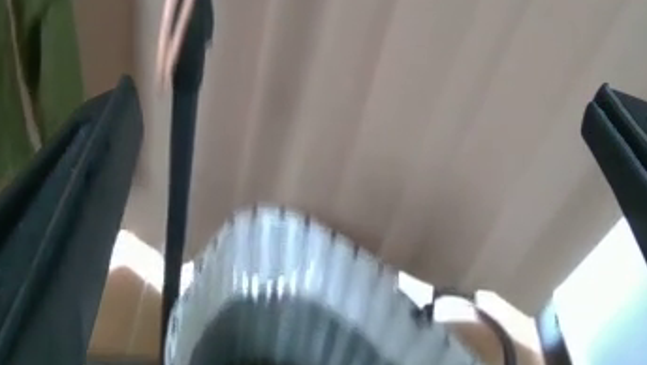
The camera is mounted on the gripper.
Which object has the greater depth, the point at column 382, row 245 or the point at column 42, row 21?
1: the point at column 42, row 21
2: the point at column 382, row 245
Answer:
2
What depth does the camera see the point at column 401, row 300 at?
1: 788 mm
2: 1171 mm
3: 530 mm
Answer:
1
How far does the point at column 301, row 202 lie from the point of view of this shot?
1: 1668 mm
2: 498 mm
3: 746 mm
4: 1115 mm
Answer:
4
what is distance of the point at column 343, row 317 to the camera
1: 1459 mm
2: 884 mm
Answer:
2
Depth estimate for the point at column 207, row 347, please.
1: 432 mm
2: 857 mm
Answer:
2
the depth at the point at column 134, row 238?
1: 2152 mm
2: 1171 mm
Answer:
2
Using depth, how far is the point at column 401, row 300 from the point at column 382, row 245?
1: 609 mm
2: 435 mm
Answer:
2
